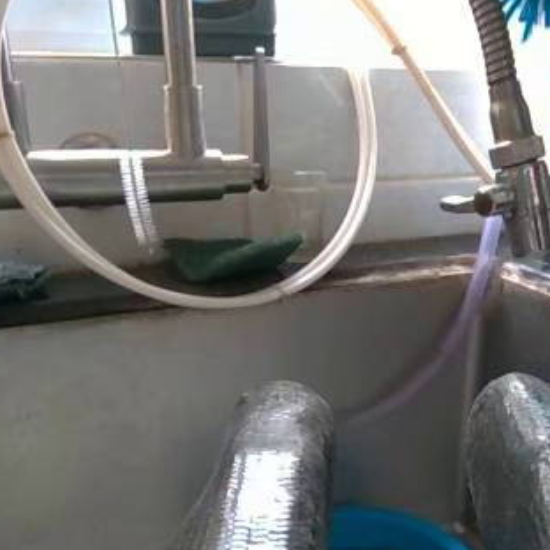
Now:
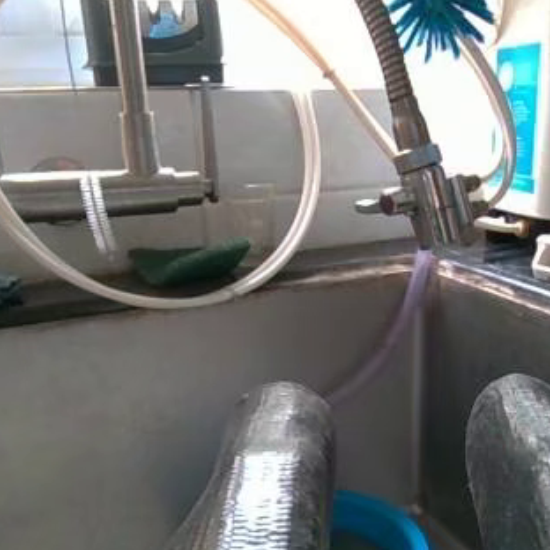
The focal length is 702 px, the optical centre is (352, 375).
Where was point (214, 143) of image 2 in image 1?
[266, 124]
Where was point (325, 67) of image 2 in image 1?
[395, 43]
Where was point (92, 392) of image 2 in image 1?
[122, 398]
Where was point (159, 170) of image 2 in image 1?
[205, 152]
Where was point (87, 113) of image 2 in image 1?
[125, 85]
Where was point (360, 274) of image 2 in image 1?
[416, 274]
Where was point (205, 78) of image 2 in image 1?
[260, 50]
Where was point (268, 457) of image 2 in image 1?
on the gripper
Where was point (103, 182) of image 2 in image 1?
[145, 164]
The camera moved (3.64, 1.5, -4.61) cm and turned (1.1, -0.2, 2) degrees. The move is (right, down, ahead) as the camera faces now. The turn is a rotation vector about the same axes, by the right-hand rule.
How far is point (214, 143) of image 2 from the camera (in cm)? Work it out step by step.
Match in image 1: (266, 124)
Lens distortion: small
With the camera's turn undone = (266, 124) rotated by (-1.1, 0.2, -2) degrees = (261, 142)
Shift in x = 261 - 214 = 47 px
Pixels from centre = 261 - 352 = -91 px
Depth = (focal length * move right - pixels from centre * move ahead) / shift = (702 * 3.64 - (-91) * (-4.61)) / 47 = (2555.28 - 419.51) / 47 = 2135.77 / 47 = 45.4 cm
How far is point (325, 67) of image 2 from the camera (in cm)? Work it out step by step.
Match in image 1: (395, 43)
Lens distortion: small
With the camera's turn undone = (395, 43) rotated by (-1.1, 0.2, -2) degrees = (386, 58)
Shift in x = 386 - 325 = 61 px
Pixels from centre = 386 - 352 = 34 px
Depth = (focal length * move right - pixels from centre * move ahead) / shift = (702 * 3.64 - 34 * (-4.61)) / 61 = (2555.28 - (-156.74)) / 61 = 2712.02 / 61 = 44.5 cm
